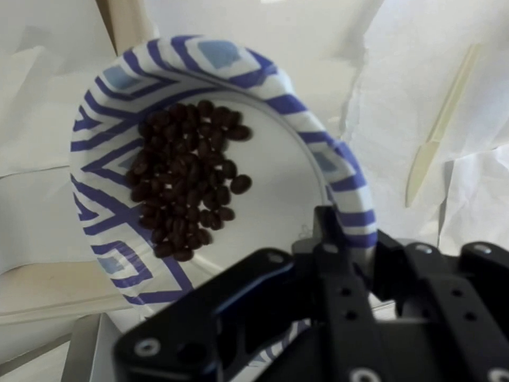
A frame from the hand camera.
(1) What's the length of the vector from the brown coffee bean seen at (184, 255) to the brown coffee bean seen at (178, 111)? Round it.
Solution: I get 8 centimetres.
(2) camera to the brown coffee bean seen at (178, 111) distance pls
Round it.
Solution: Maybe 18 centimetres.
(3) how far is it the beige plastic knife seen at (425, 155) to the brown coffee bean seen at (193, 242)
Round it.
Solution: Roughly 23 centimetres in a straight line.
